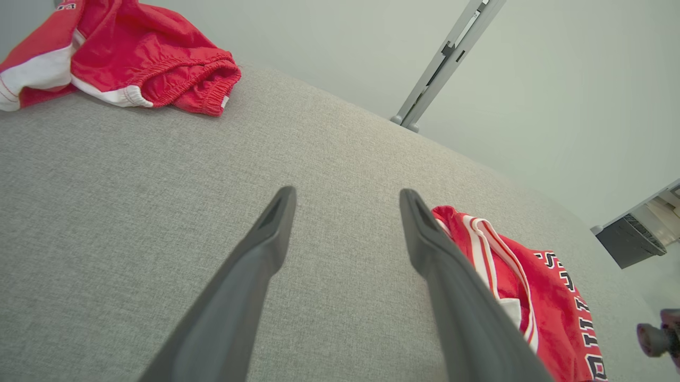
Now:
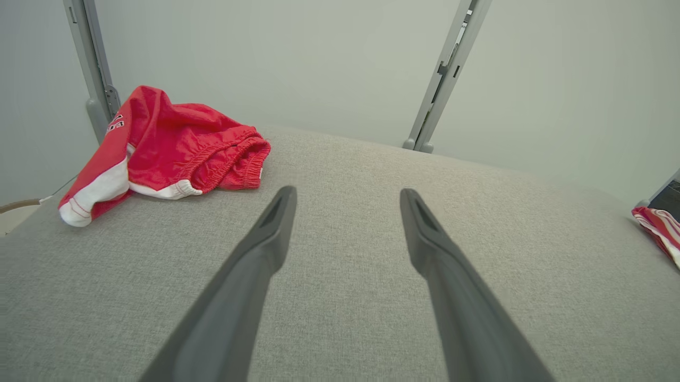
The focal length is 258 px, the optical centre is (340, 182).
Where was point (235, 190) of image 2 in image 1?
[191, 112]
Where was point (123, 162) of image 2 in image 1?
[66, 49]
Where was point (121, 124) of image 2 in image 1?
[72, 6]
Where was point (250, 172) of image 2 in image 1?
[212, 96]
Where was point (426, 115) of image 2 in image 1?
[418, 96]
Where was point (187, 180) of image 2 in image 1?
[137, 87]
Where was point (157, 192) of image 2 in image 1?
[102, 94]
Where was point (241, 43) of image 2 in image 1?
out of view
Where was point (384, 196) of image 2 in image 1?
[352, 157]
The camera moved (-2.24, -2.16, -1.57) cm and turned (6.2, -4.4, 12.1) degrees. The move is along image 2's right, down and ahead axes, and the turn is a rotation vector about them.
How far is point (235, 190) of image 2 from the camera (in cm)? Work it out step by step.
Same point in image 1: (191, 112)
Lens distortion: small
With the camera's turn undone = (191, 112) rotated by (-6.2, 4.4, -12.1) degrees = (211, 172)
Disparity in x = 211 - 235 = -24 px
Pixels from centre = 211 - 340 = -129 px
Depth = (focal length * move right - pixels from centre * move ahead) / disparity = (258 * (-2.24) - (-129) * (-1.57)) / (-24) = (-577.92 - 202.53) / (-24) = -780.45 / (-24) = 32.5 cm
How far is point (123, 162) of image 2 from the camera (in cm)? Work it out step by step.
Same point in image 1: (66, 49)
Lens distortion: too large to triangulate
Estimated depth: about 25.5 cm
